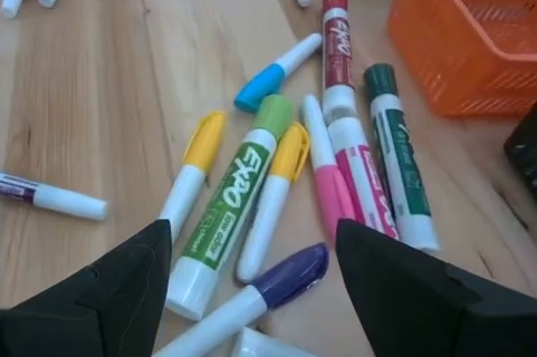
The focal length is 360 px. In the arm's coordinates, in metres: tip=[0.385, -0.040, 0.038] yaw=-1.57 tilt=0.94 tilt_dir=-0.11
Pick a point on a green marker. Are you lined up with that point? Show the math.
Green marker: at (213, 238)
Going straight down, the gripper lands at: (224, 278)
Error right in the picture: about -0.007 m
Error up in the picture: about 0.012 m
Picture right, in the arm's axes = (cos(yaw), sin(yaw)) = (cos(-1.57), sin(-1.57)) = (0.001, -1.000)
Picture up, in the arm's axes = (-sin(yaw), cos(yaw)) = (1.000, 0.001)
Move = error right * picture right + error up * picture up = -0.007 * (0.001, -1.000) + 0.012 * (1.000, 0.001) = (0.012, 0.007) m
Target = tip + move = (0.385, -0.040) + (0.012, 0.007) = (0.397, -0.033) m
Distance to move = sqrt(0.012^2 + 0.007^2) = 0.014 m
Lined up (within 0.02 m)? 0.014 < 0.02, so yes
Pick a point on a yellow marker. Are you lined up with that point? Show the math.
Yellow marker: at (203, 145)
Going straight down, the gripper lands at: (224, 278)
Error right in the picture: about -0.012 m
Error up in the picture: about 0.061 m
Picture right, in the arm's axes = (cos(yaw), sin(yaw)) = (cos(-1.57), sin(-1.57)) = (0.001, -1.000)
Picture up, in the arm's axes = (-sin(yaw), cos(yaw)) = (1.000, 0.001)
Move = error right * picture right + error up * picture up = -0.012 * (0.001, -1.000) + 0.061 * (1.000, 0.001) = (0.061, 0.012) m
Target = tip + move = (0.385, -0.040) + (0.061, 0.012) = (0.446, -0.028) m
Distance to move = sqrt(0.061^2 + 0.012^2) = 0.062 m
Lined up (within 0.02 m)? 0.062 >= 0.02, so no
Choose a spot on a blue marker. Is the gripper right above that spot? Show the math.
Blue marker: at (264, 85)
Going straight down, the gripper lands at: (224, 278)
Error right in the picture: about 0.020 m
Error up in the picture: about 0.106 m
Picture right, in the arm's axes = (cos(yaw), sin(yaw)) = (cos(-1.57), sin(-1.57)) = (0.001, -1.000)
Picture up, in the arm's axes = (-sin(yaw), cos(yaw)) = (1.000, 0.001)
Move = error right * picture right + error up * picture up = 0.020 * (0.001, -1.000) + 0.106 * (1.000, 0.001) = (0.106, -0.020) m
Target = tip + move = (0.385, -0.040) + (0.106, -0.020) = (0.491, -0.060) m
Distance to move = sqrt(0.106^2 + (-0.020)^2) = 0.108 m
Lined up (within 0.02 m)? 0.108 >= 0.02, so no
